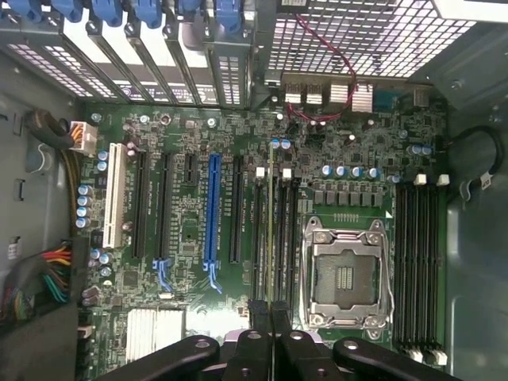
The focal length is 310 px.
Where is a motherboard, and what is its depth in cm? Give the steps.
Position in the image: (216, 209)
Edge pixels: (90, 241), (445, 231)
Span in pixels = √((445 - 90)² + (241 - 231)²) = 355 px
Physical span ≈ 30.9 cm
Distance from the camera = focal length · physical span / span in pixels = 310 · 30.9 / 355 = 27.0 cm
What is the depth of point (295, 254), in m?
0.27
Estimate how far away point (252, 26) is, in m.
0.17
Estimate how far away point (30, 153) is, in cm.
21.7
